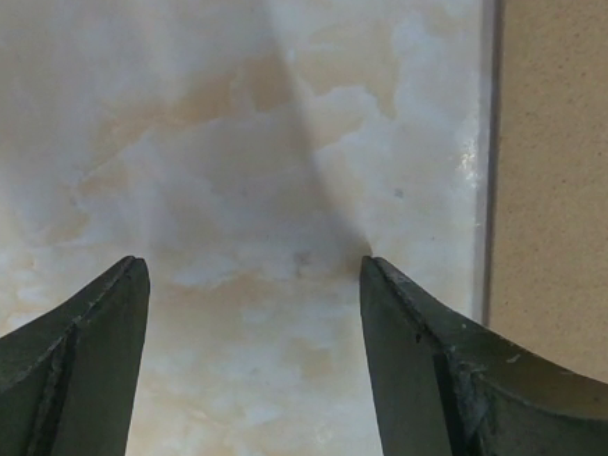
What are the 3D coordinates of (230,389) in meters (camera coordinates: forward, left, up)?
(0.176, 0.022, -0.047)

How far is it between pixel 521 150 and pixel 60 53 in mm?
107

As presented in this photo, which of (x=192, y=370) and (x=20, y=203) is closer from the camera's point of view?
(x=20, y=203)

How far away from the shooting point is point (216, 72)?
0.439ft

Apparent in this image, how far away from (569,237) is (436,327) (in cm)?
6.1

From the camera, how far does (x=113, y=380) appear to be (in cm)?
11.1

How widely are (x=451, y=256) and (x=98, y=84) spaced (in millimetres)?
95

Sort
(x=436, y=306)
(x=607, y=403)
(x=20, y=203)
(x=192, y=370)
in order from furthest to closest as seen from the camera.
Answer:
(x=192, y=370) → (x=20, y=203) → (x=436, y=306) → (x=607, y=403)

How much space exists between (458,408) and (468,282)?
0.075 metres

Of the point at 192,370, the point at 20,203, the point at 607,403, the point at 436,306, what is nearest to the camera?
the point at 607,403

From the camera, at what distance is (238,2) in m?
0.127

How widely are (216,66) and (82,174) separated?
45mm

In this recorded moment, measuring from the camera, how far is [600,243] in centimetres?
14.5

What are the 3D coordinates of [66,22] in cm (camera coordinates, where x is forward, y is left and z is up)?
(13.1, 5.4, 4.7)

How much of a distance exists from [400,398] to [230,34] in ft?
0.272

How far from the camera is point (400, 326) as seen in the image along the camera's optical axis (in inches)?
4.41

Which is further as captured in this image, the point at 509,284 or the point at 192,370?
the point at 192,370

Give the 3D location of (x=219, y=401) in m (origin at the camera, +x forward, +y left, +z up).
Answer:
(0.178, 0.025, -0.051)

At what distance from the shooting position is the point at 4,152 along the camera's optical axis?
0.481 ft

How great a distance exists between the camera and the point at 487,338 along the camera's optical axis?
0.097 metres

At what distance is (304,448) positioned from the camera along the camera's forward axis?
184mm

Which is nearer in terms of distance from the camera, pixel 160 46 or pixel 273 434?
pixel 160 46

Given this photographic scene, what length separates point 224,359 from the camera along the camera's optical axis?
17.1 centimetres
